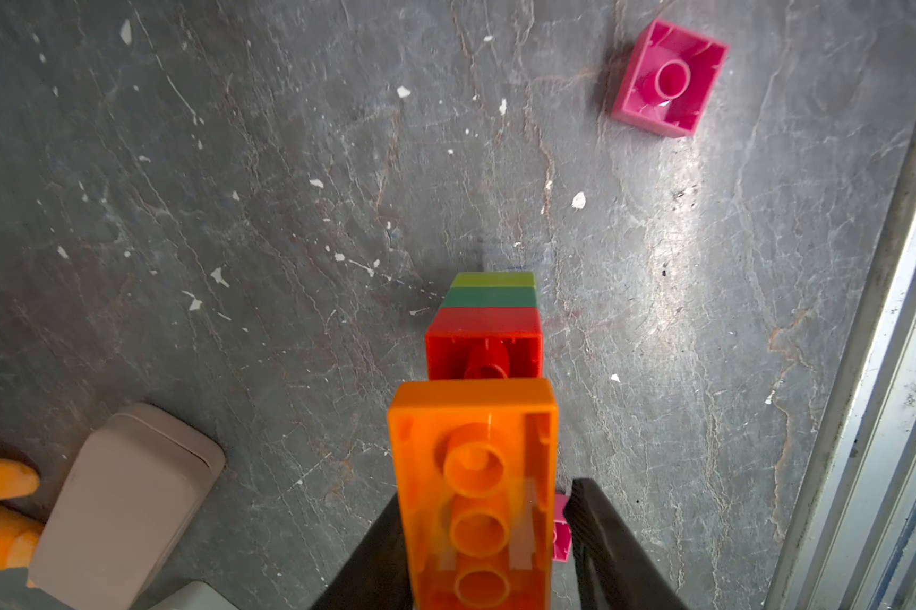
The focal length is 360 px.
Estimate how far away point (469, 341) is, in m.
0.097
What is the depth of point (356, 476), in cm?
23.9
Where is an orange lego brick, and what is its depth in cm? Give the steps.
Location: (474, 432)
Endpoints: (400, 507), (554, 507)
Apparent size = 554 - 400 = 154 px
Actual size ≈ 3.0 cm
Distance = focal length × actual size / apparent size = 360 × 3.0 / 154 = 7.0 cm
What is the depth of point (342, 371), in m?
0.214
